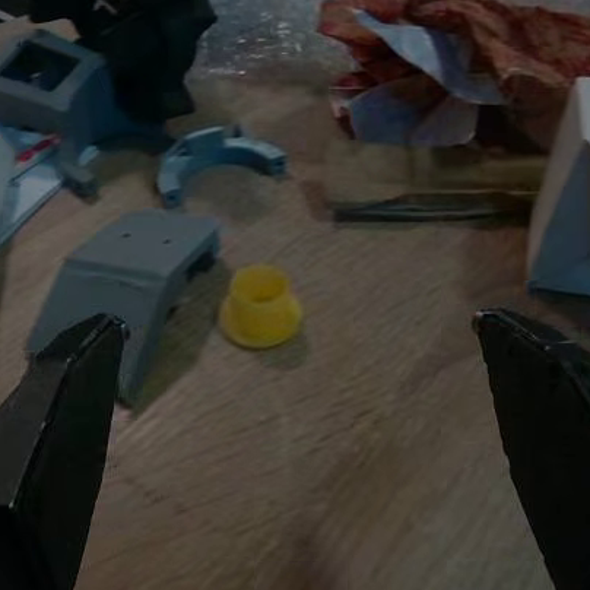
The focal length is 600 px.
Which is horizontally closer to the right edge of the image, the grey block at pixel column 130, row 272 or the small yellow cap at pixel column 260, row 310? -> the small yellow cap
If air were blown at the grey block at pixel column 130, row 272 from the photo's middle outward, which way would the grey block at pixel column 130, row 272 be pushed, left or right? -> left
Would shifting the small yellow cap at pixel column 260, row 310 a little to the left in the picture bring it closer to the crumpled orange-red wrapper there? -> no
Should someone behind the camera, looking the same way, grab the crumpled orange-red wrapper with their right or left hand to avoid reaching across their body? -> right
